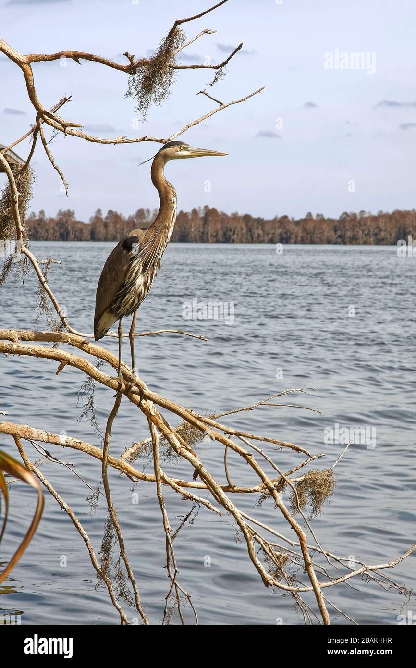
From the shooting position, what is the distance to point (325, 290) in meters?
40.0

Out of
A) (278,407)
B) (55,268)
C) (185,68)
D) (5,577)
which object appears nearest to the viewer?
(5,577)

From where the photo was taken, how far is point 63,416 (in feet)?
34.1

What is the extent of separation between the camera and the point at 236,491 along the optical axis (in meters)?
4.30

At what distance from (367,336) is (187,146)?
19.1 meters

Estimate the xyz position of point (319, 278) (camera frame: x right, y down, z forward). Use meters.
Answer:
(8.01, -4.01, 51.03)

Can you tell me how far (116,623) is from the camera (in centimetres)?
535

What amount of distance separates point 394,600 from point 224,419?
4.70 m

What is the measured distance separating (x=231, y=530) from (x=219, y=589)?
3.99 ft

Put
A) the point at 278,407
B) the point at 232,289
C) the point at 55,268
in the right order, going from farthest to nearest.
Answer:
the point at 55,268
the point at 232,289
the point at 278,407

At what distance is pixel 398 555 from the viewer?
22.7ft

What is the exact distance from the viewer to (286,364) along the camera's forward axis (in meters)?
16.4

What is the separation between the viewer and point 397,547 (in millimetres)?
7090

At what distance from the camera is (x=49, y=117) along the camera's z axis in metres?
3.89

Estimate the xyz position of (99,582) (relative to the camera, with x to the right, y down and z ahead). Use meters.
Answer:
(-0.59, 1.34, 3.83)

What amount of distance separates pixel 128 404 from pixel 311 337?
35.7 feet

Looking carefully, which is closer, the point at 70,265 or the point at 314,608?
the point at 314,608

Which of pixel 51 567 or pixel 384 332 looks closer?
pixel 51 567

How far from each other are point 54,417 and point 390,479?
4756mm

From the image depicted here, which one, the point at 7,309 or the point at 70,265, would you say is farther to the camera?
the point at 70,265

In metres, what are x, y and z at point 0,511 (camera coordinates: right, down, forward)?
(-0.36, 0.31, 1.25)

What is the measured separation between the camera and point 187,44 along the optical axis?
3.66m

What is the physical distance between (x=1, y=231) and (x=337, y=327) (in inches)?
814
